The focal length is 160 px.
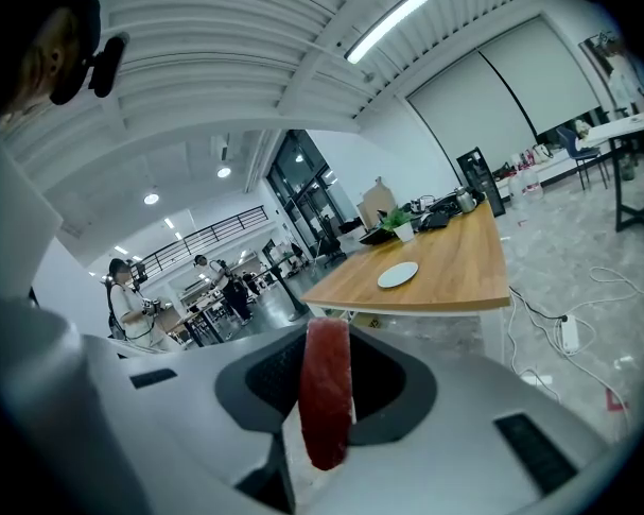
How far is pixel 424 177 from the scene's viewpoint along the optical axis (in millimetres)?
2527

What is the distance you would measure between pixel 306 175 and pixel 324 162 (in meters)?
0.872

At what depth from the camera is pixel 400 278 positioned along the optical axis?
505mm

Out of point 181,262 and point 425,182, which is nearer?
point 425,182

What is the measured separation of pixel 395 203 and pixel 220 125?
3.311 meters

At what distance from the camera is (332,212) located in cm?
465.3

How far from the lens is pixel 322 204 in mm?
4829

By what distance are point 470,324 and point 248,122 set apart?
2.933 m

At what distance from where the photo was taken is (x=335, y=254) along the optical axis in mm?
4286

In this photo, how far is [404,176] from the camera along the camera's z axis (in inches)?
109.26

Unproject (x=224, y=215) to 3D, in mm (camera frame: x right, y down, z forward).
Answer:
(-3911, -1664, 5774)

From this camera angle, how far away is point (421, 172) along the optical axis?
2.514 m

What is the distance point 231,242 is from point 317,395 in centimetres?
668.1

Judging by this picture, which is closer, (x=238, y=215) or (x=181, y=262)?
(x=181, y=262)

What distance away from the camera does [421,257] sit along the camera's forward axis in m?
0.552

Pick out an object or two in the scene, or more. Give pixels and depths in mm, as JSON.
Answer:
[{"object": "plate", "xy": [397, 275], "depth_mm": 538}]

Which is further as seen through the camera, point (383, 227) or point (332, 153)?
point (332, 153)

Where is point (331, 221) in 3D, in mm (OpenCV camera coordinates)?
(267, -1016, 4436)
